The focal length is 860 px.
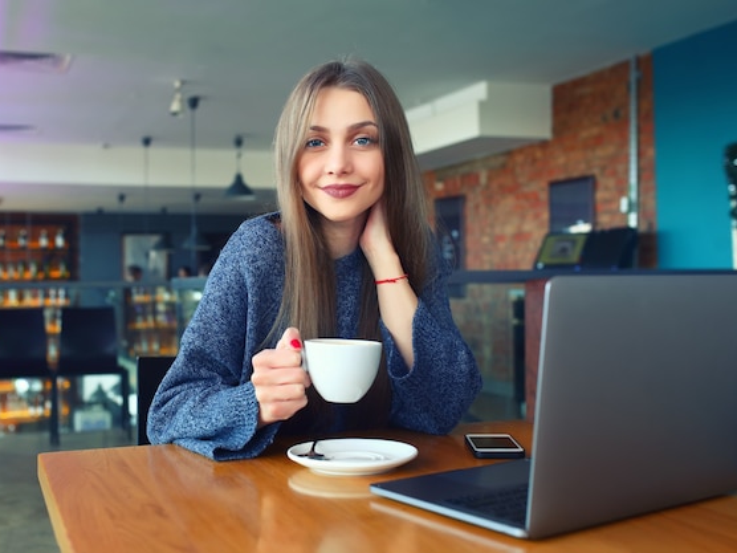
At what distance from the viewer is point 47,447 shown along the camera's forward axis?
4771 mm

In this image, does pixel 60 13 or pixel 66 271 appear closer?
pixel 60 13

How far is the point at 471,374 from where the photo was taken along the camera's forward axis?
4.46ft

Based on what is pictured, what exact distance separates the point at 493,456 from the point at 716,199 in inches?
207

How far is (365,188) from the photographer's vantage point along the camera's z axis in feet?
4.21

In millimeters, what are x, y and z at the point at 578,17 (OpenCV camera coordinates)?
(1333, -1641, 5466)

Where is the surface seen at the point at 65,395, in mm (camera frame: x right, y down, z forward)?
(-1777, 700, 5014)

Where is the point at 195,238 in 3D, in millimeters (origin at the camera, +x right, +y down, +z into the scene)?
(-1957, -435, 9687)

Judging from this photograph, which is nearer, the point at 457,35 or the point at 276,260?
the point at 276,260

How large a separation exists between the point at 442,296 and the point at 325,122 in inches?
14.3

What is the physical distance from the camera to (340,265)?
1.40 meters

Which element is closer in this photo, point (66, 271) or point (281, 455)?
point (281, 455)

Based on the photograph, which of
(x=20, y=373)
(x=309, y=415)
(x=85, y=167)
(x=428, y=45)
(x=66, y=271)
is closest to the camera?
(x=309, y=415)

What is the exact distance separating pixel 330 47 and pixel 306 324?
16.7ft

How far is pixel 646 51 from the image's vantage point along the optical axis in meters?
6.41

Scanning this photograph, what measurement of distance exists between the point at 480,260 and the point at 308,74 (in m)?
7.49

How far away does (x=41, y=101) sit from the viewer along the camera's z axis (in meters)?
7.81

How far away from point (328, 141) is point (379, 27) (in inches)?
178

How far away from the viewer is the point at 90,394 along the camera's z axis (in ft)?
16.6

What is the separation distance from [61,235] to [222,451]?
15.2 meters

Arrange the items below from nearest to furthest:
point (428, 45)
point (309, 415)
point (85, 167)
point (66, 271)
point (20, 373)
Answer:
point (309, 415) < point (20, 373) < point (428, 45) < point (85, 167) < point (66, 271)

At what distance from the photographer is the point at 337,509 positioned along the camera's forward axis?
0.87 metres

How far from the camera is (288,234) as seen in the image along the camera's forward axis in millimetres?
1319
